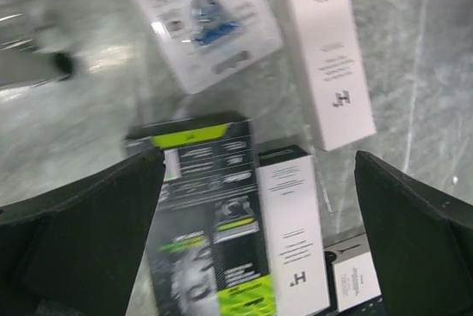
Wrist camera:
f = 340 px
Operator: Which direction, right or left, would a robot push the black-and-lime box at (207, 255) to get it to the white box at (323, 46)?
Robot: right
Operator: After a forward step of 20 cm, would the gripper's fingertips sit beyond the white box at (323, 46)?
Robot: yes
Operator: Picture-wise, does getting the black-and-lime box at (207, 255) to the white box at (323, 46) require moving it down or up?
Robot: up
